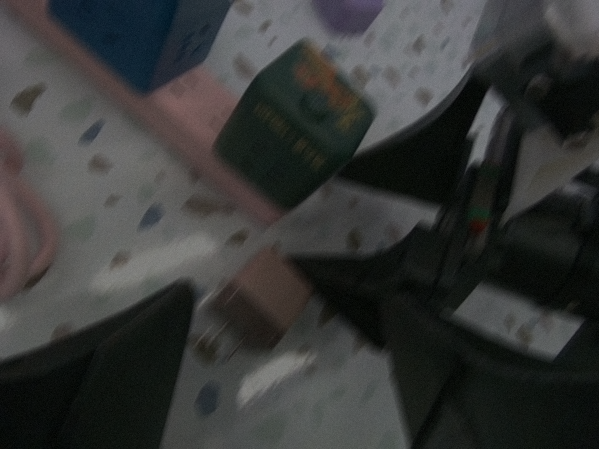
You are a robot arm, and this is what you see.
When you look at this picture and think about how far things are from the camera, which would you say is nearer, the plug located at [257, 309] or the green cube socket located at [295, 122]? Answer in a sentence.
It's the green cube socket.
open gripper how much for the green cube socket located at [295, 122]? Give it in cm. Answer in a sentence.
It's about 7.5 cm across.
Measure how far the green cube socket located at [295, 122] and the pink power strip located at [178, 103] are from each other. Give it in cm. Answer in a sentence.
It's about 7.8 cm.
